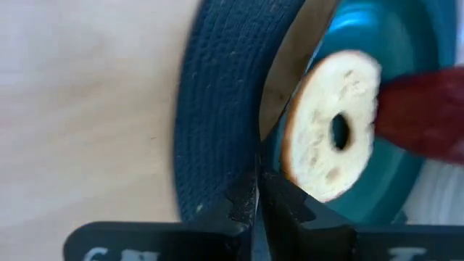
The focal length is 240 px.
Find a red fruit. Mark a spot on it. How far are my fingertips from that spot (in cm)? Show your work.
Where the fingertips would meet: at (255, 174), depth: about 11.0 cm
Red fruit: at (419, 120), depth: about 16.0 cm
Forward = object depth - fingertip depth = 16.0 - 11.0 = 5.0 cm
Right of the fingertips: about 11.7 cm
Down from the fingertips: about -2.8 cm
Total distance = sqrt(forward^2 + right^2 + down^2) = sqrt(5.0^2 + 11.7^2 + (-2.8)^2) = 13.0 cm
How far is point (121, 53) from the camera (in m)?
0.109
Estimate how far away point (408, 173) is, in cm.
20.9
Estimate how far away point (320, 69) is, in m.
0.137
